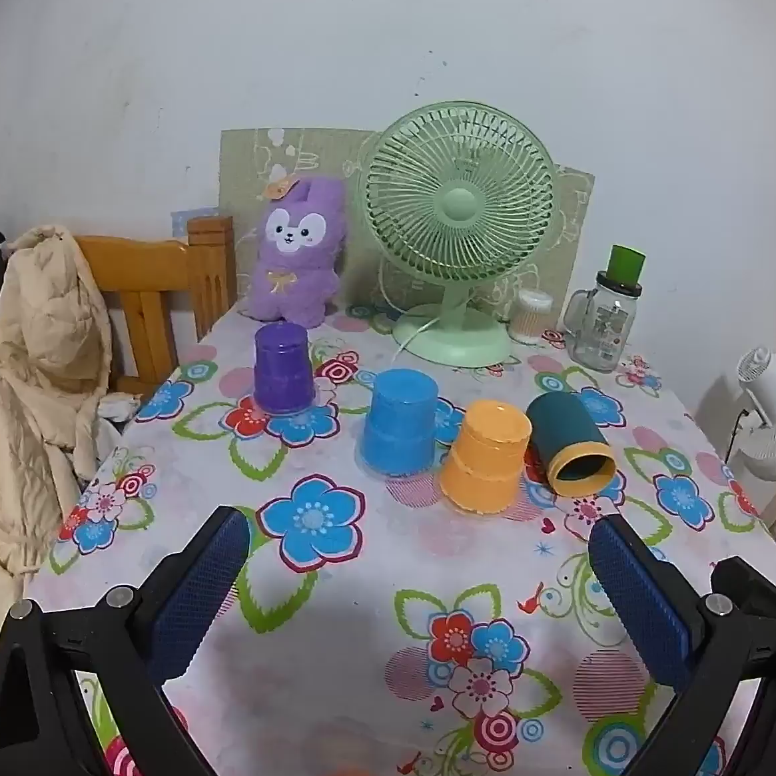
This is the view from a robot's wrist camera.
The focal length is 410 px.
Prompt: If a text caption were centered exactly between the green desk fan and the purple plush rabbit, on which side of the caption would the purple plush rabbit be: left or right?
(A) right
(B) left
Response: B

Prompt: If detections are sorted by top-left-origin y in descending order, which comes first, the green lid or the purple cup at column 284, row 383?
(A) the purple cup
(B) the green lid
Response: A

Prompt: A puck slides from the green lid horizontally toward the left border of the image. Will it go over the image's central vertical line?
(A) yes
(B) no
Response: A

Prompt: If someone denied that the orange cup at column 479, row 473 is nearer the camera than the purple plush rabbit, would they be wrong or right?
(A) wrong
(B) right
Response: A

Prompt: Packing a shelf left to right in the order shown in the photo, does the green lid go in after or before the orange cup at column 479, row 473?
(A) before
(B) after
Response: B

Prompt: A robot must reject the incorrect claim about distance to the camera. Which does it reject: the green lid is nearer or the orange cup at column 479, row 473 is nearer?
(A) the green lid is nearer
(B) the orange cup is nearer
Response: A

